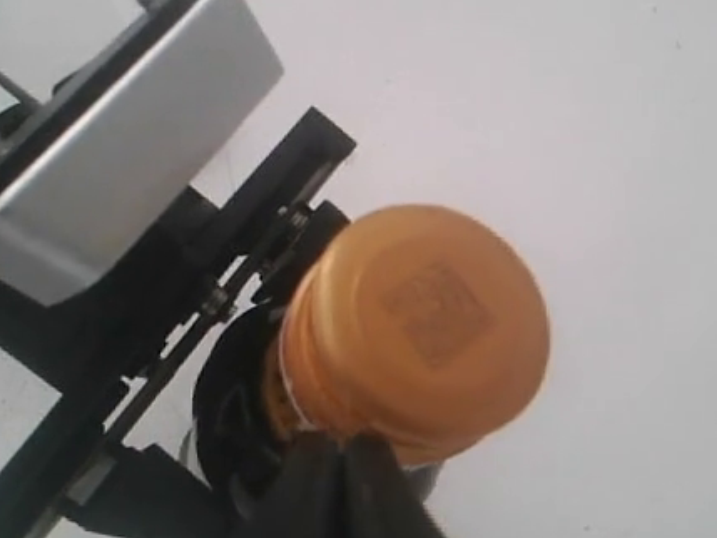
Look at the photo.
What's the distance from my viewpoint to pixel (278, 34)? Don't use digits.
forty-three centimetres
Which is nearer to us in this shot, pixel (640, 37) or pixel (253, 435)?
pixel (253, 435)
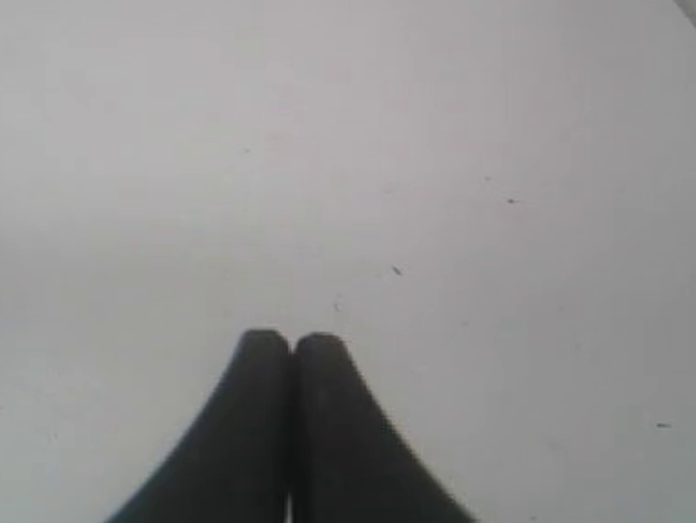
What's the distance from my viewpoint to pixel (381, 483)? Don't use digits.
eight centimetres
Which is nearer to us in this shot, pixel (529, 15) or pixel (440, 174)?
pixel (440, 174)
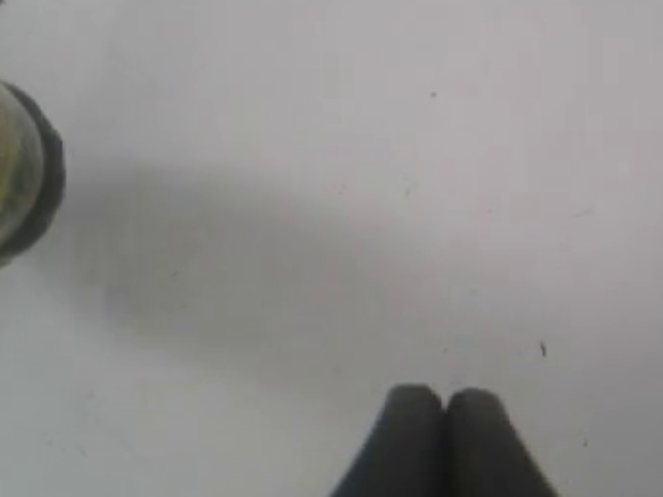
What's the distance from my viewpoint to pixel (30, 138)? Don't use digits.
thirty centimetres
